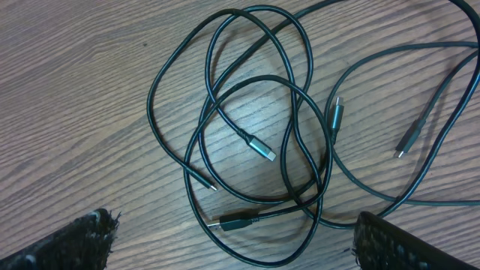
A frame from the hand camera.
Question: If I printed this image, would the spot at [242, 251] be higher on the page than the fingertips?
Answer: no

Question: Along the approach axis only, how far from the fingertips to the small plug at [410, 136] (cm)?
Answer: 12.6 cm

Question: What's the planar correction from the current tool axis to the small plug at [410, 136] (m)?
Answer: right by 0.154 m, then down by 0.021 m

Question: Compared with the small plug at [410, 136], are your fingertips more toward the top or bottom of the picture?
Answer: bottom

